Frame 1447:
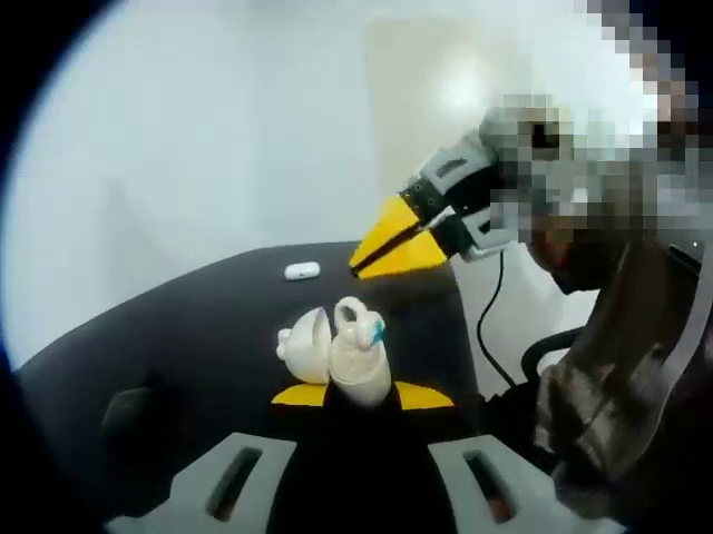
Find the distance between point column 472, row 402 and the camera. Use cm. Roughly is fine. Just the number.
11

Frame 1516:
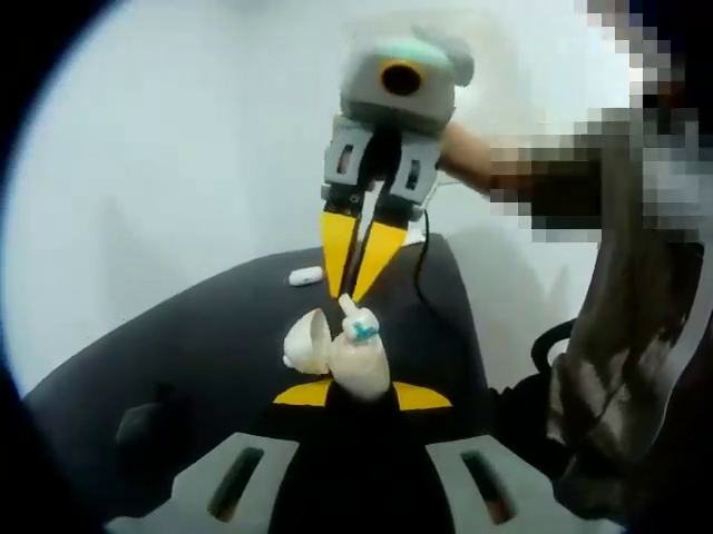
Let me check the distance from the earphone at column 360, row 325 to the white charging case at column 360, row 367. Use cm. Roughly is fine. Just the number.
2

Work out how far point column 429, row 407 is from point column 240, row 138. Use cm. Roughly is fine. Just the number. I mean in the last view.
106

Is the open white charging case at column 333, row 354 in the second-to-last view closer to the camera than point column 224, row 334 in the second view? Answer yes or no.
yes

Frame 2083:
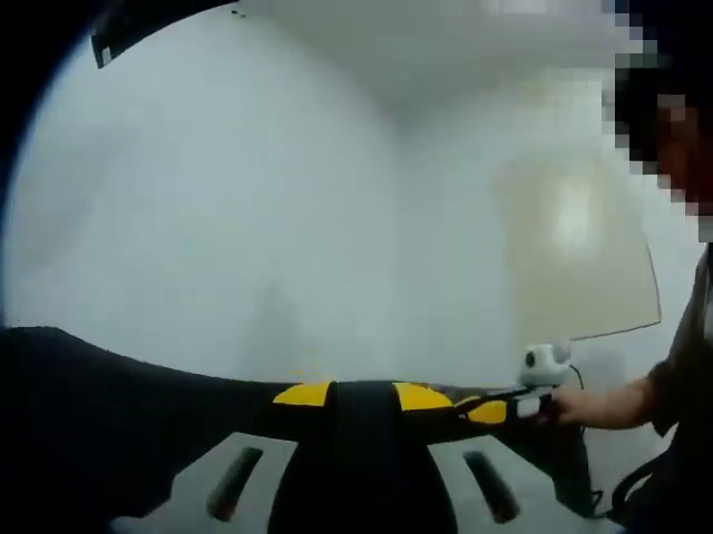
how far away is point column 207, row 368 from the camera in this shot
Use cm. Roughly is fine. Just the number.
48

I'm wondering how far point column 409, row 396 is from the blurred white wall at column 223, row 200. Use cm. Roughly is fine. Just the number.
69

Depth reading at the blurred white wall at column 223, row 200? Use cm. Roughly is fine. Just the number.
57

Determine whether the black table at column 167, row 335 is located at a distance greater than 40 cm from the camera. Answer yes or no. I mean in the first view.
no

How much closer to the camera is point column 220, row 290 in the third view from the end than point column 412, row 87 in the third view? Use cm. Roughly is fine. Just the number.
77

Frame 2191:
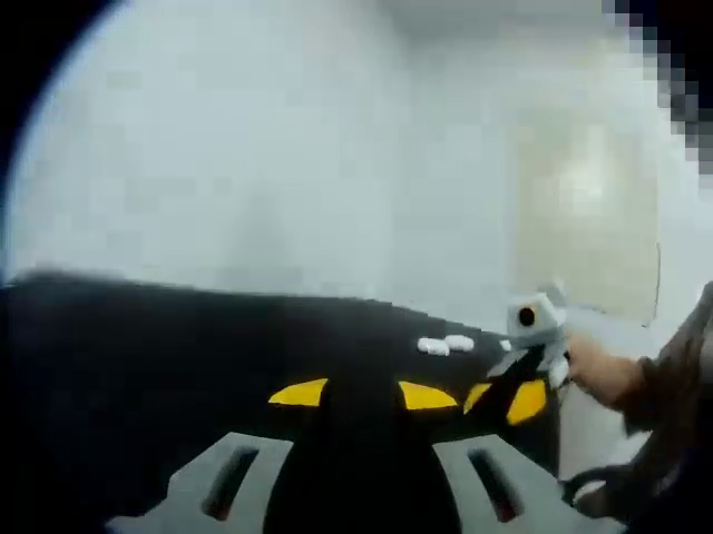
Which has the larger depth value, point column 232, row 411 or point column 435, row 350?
point column 435, row 350

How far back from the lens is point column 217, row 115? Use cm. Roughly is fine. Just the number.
41

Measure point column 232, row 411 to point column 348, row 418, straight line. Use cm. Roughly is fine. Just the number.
9

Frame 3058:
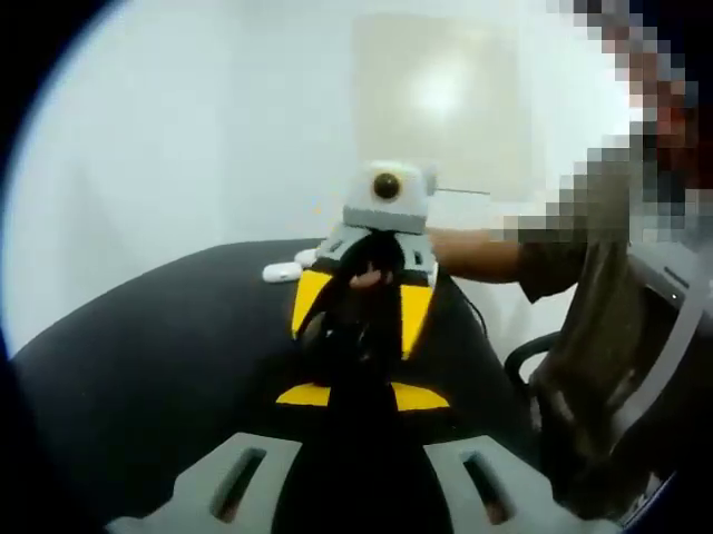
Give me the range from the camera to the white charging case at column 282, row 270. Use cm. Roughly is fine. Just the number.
32

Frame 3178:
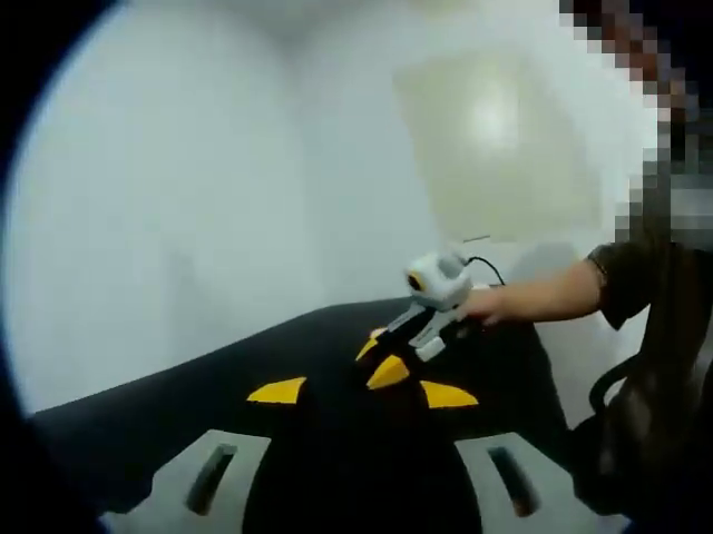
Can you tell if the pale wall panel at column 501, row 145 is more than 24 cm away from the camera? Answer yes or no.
yes

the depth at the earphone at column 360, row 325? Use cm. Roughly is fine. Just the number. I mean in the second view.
11

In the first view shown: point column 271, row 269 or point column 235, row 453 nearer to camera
point column 235, row 453

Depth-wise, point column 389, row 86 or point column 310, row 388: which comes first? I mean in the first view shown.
point column 310, row 388

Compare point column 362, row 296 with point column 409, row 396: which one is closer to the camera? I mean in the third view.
point column 409, row 396

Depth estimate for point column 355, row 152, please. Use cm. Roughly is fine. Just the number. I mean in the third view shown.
102

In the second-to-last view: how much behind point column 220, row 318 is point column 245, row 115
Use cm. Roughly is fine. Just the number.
40

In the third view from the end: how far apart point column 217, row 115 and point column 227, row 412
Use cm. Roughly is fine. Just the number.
64

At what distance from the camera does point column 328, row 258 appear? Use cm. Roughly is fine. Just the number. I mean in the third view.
82

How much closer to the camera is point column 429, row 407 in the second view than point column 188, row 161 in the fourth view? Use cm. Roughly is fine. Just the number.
32

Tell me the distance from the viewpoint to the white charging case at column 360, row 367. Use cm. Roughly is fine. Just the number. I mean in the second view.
10

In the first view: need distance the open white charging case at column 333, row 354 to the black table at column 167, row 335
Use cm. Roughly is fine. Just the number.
25

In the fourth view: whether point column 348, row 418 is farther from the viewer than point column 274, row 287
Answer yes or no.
no

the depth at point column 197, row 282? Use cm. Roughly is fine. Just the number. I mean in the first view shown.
45

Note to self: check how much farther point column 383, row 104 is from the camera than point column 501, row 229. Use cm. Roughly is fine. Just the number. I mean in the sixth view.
10

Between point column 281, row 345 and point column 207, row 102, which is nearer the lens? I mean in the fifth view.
point column 281, row 345

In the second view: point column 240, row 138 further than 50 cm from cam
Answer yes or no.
yes

